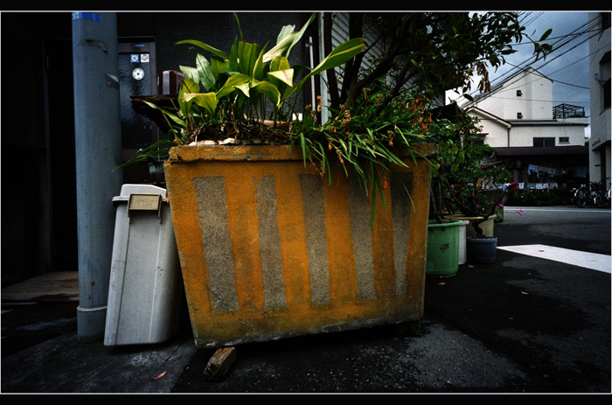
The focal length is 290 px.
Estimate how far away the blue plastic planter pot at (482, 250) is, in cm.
317.1
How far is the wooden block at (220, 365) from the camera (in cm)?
122.6
